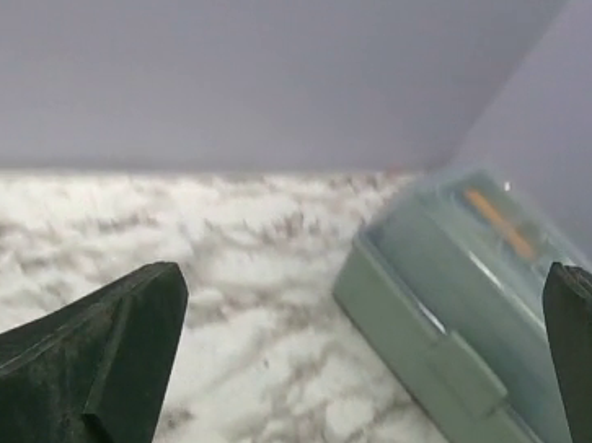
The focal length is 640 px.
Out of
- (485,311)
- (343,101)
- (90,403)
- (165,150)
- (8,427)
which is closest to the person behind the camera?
(8,427)

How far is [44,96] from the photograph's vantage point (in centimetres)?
72.4

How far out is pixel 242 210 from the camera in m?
0.883

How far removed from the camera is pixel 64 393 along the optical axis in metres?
0.104

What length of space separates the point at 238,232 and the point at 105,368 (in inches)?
29.06

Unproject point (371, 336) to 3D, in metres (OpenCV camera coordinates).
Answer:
(0.095, 0.144, 0.802)

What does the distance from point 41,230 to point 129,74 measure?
19.6 cm

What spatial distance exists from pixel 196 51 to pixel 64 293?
0.982ft

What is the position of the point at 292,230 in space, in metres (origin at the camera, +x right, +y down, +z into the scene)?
(-0.002, 0.012, 0.895)

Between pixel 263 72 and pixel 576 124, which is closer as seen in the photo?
pixel 263 72

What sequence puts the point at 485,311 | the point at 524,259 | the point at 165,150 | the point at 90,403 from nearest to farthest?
the point at 90,403, the point at 485,311, the point at 524,259, the point at 165,150

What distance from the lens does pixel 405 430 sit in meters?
0.742

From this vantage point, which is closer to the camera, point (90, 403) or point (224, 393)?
point (90, 403)

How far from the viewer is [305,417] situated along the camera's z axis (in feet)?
2.318

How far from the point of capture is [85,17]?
66.5 cm

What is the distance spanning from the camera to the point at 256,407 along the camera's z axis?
693mm

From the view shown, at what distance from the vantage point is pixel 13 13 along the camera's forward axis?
638 mm

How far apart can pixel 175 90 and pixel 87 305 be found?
68.9 centimetres

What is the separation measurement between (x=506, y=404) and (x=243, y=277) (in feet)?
1.129

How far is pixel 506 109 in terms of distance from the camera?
1.028m

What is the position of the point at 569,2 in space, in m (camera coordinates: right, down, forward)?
(0.416, -0.335, 0.913)

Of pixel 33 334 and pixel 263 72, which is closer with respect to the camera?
pixel 33 334

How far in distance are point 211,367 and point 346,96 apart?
0.417 meters
